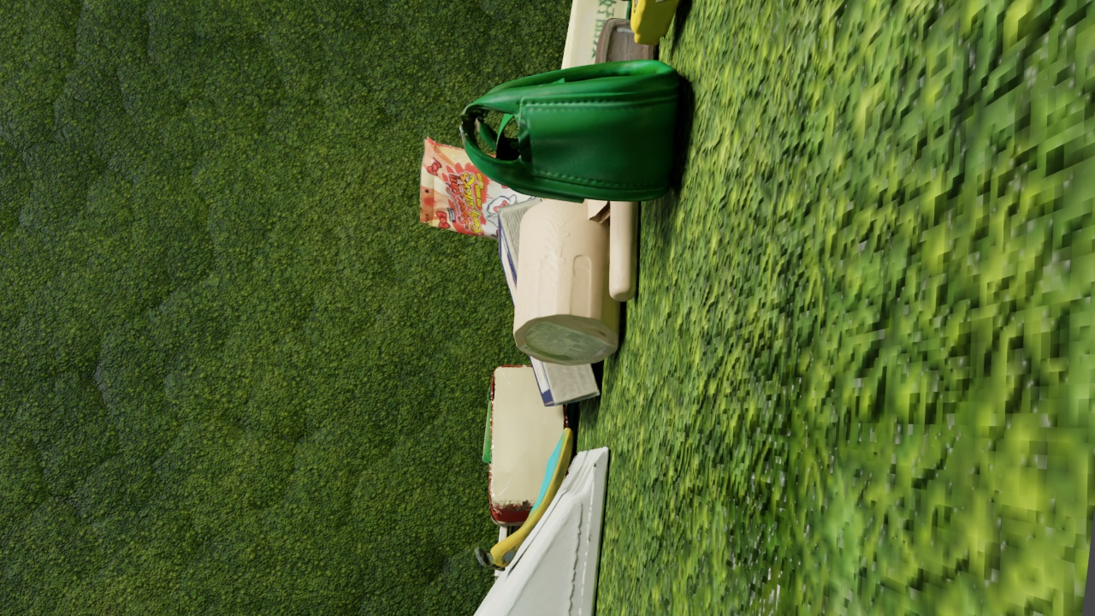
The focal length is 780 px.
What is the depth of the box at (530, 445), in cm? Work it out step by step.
Edges: (523, 365), (519, 525)
True size across the line of sight ≈ 17.5 cm
Size in pixels = sqrt((523 - 519)^2 + (525 - 365)^2) = 160 px
Distance from the camera = focal length * true size / size in pixels = 780 * 17.5 / 160 = 85.3 cm
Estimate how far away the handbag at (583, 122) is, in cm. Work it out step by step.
Edges: (460, 130), (677, 125)
True size across the line of sight ≈ 12.5 cm
Size in pixels = sqrt((677 - 460)^2 + (130 - 125)^2) = 217 px
Distance from the camera = focal length * true size / size in pixels = 780 * 12.5 / 217 = 44.9 cm
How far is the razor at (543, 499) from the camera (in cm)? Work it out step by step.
Edges: (572, 438), (480, 564)
True size across the line of sight ≈ 13.2 cm
Size in pixels = sqrt((572 - 480)^2 + (564 - 438)^2) = 156 px
Distance from the camera = focal length * true size / size in pixels = 780 * 13.2 / 156 = 66.0 cm
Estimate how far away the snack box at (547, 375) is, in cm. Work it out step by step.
Edges: (512, 204), (572, 403)
True size across the line of sight ≈ 20.1 cm
Size in pixels = sqrt((572 - 512)^2 + (403 - 204)^2) = 208 px
Distance from the camera = focal length * true size / size in pixels = 780 * 20.1 / 208 = 75.4 cm
